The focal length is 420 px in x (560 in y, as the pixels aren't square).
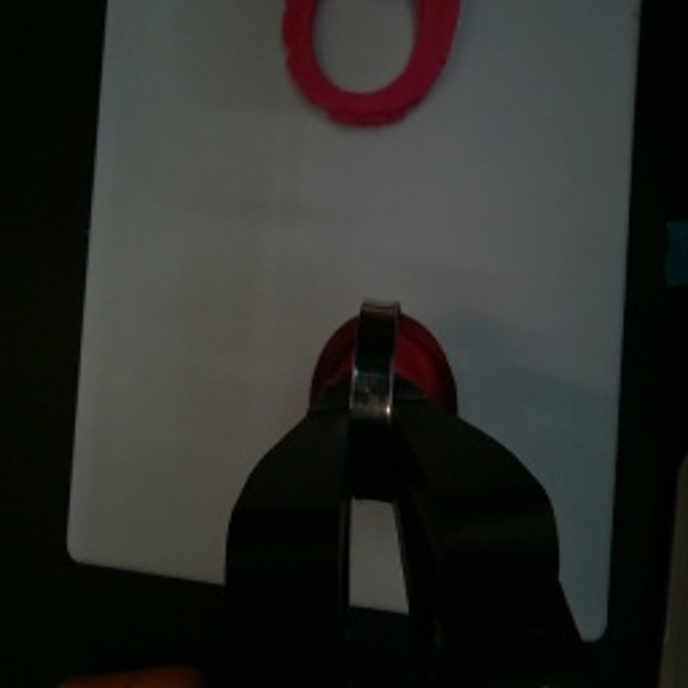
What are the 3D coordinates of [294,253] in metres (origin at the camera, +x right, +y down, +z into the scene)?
(-0.024, -0.035, 0.219)

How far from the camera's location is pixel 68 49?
230 millimetres

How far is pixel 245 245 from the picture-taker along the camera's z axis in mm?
220

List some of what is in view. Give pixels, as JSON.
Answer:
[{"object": "ring", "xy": [369, 55]}]

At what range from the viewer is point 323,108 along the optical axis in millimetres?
219

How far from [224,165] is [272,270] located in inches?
1.96

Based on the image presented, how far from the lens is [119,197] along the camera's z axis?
0.226 metres

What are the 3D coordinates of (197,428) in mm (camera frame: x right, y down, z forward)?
(-75, 33, 220)

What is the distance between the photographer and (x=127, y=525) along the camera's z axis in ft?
0.724

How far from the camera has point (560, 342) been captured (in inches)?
8.23

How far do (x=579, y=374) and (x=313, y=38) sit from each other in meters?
0.188

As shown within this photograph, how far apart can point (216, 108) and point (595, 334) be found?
214 mm

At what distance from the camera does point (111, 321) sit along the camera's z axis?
0.224m

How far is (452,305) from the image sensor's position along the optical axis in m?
0.213
